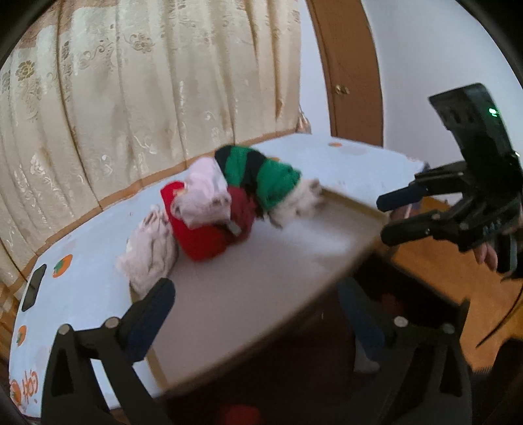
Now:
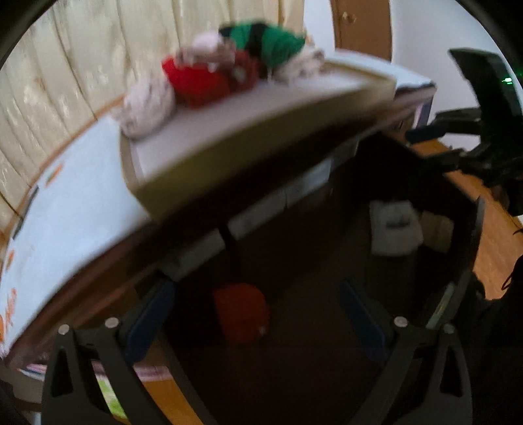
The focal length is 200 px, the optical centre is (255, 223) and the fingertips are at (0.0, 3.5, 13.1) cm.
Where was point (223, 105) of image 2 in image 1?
[221, 259]
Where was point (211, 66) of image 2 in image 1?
[207, 223]
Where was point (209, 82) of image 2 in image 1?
[206, 245]
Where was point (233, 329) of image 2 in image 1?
out of view
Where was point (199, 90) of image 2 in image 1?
[197, 251]
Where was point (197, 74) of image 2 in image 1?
[195, 234]
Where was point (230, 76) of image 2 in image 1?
[227, 229]
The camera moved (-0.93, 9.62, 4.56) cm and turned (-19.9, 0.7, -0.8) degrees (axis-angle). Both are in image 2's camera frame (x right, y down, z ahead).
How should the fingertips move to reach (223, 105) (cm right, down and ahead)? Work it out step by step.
Same point in image 1: (221, 259)
Lens distortion: too large to triangulate
Depth by eye ≈ 19.9 cm
Right of the camera ≈ -3.8 cm
Down from the camera ≈ -13.5 cm
Offset = (right, down, depth) - fingertips = (-3.8, -13.5, 19.9) - (0.0, 3.5, 13.1) = (-3.8, -17.0, 6.8) cm
Is that point where the fingertips would close? no
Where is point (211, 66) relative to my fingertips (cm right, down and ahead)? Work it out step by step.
Same point in image 1: (207, 223)
Lens distortion: too large to triangulate
Depth by eye ≈ 16.3 cm
Right of the camera ≈ -4.8 cm
Down from the camera ≈ -17.0 cm
Offset = (right, down, depth) - fingertips = (-4.8, -17.0, 16.3) - (0.0, 3.5, 13.1) = (-4.8, -20.5, 3.2) cm
Is that point where the fingertips would close? no
